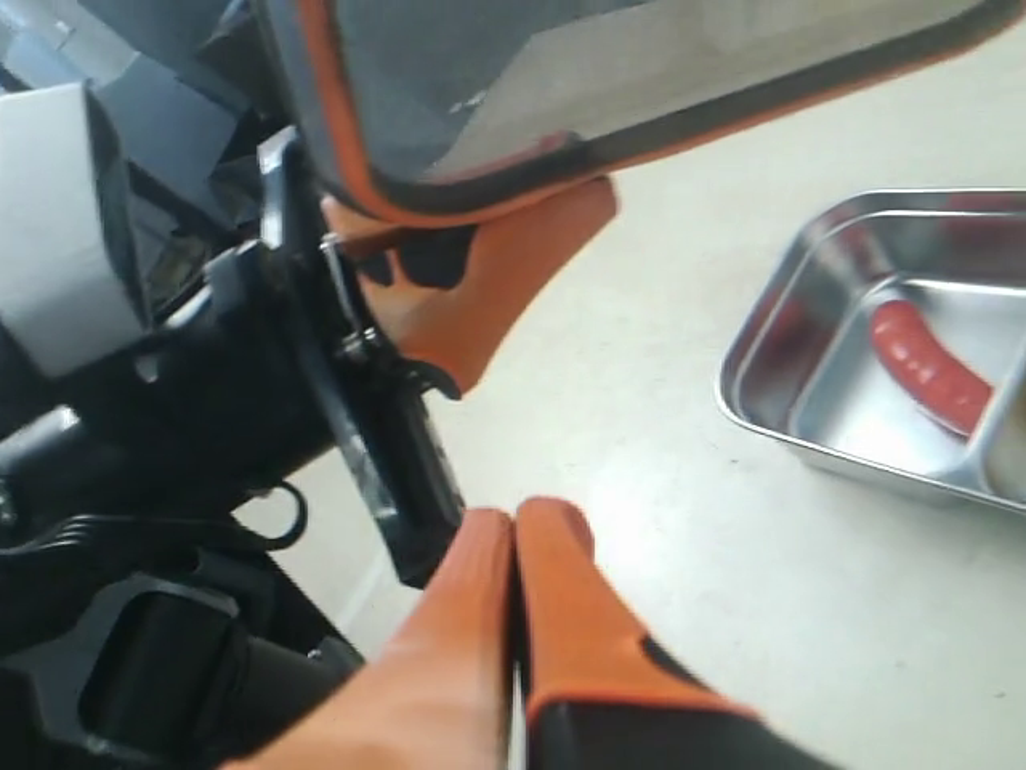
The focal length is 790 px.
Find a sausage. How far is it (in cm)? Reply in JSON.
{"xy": [935, 377], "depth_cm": 38.1}
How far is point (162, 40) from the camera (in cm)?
271.8
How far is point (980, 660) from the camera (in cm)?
32.7
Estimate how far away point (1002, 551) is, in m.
0.343
